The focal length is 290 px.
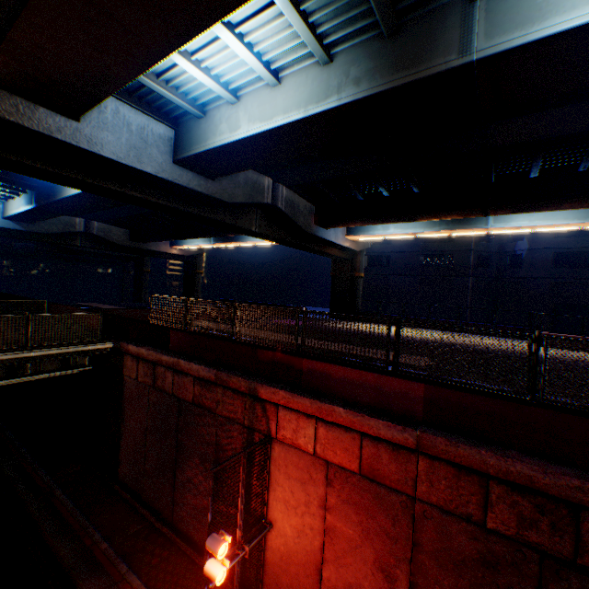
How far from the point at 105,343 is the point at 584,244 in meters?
40.2

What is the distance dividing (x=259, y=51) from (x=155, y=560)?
1580 centimetres

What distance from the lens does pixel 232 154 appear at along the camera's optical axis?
11039 millimetres

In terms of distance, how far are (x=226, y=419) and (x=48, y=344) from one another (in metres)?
7.71

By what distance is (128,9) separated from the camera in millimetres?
5410

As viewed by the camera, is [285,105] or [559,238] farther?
[559,238]

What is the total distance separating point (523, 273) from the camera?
103ft

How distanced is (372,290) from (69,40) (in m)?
37.7

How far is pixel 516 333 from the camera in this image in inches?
212

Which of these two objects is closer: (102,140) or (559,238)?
(102,140)

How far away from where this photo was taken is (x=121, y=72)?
23.1 ft

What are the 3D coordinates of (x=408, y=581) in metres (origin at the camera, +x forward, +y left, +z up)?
(6.11, -2.36, -5.95)

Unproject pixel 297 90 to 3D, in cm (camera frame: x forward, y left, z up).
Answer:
(859, -9, 594)

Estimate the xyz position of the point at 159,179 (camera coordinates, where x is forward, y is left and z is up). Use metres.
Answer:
(11.77, 5.39, 4.61)

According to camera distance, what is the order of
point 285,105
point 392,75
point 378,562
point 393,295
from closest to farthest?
1. point 378,562
2. point 392,75
3. point 285,105
4. point 393,295

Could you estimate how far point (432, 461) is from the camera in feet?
19.3

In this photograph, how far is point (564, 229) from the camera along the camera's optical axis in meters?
18.4

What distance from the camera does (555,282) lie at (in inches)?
1184

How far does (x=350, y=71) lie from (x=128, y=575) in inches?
621

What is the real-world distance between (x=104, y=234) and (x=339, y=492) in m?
36.9

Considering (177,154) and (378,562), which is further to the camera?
(177,154)

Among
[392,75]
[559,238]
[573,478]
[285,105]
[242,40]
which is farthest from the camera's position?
[559,238]

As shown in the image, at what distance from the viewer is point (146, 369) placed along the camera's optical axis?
1179 cm
